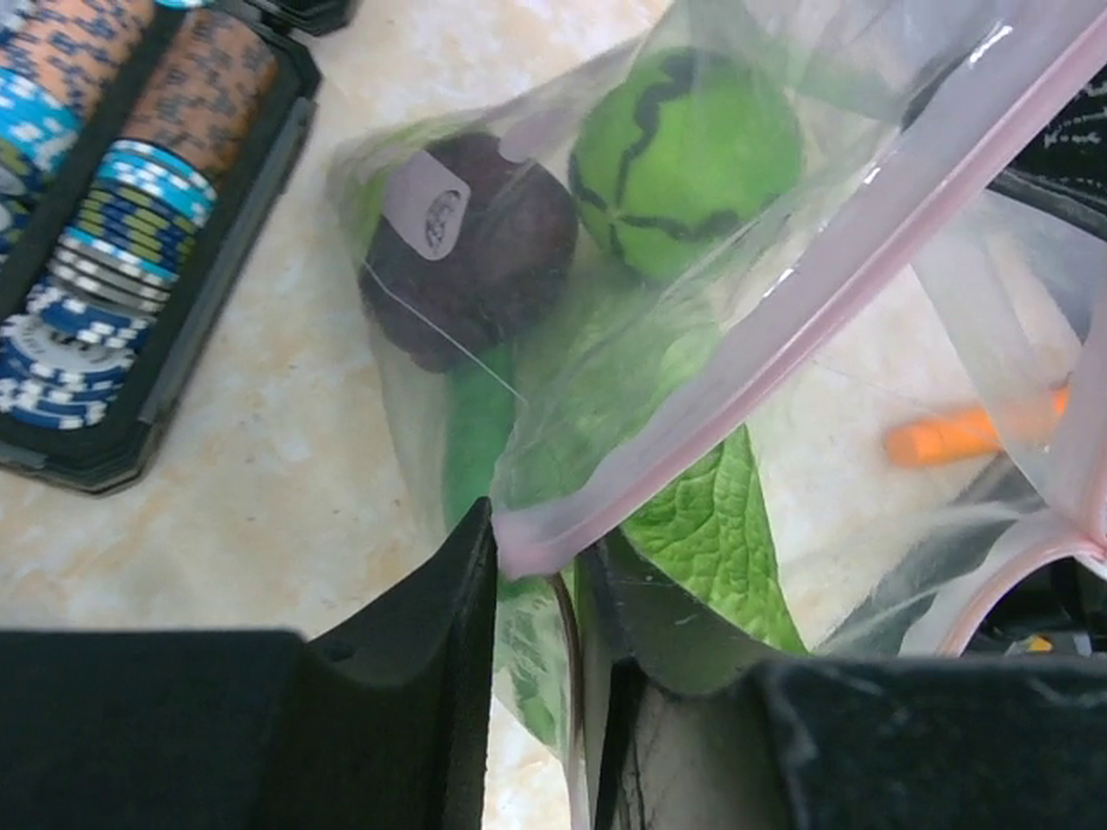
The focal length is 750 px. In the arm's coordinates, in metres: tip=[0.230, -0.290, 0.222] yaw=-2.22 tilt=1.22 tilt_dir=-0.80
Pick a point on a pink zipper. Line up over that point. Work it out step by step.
Pink zipper: at (832, 286)
Going straight down, the gripper lands at: (539, 512)
Offset right in the picture: about 0.012 m
Offset up in the picture: about 0.018 m
Picture right, in the arm's axes = (cos(yaw), sin(yaw)) = (cos(-2.22), sin(-2.22)) = (-0.605, -0.797)
Picture up, in the arm's axes = (-sin(yaw), cos(yaw)) = (0.797, -0.605)
Move = offset right * picture right + offset up * picture up = 0.012 * (-0.605, -0.797) + 0.018 * (0.797, -0.605) = (0.007, -0.020) m
New position = tip + move = (0.230, -0.290) + (0.007, -0.020) = (0.237, -0.310) m
Length of the move = sqrt(0.007^2 + (-0.020)^2) = 0.021 m
Lined up before moving (within 0.02 m)? 0.021 >= 0.02, so no
